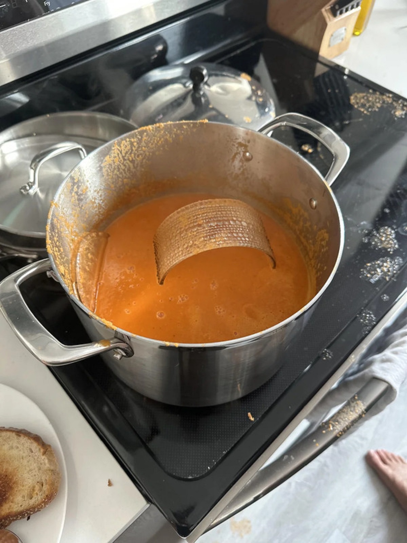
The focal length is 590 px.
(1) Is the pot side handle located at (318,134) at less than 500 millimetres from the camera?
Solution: No.
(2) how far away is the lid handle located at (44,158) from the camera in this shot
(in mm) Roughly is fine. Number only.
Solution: 679
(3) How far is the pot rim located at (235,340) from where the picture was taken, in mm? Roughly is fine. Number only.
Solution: 484
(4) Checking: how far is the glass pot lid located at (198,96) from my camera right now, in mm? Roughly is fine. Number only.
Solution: 821
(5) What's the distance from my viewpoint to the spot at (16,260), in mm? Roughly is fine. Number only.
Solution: 705
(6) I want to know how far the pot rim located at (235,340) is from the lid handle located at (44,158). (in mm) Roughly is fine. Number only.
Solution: 341
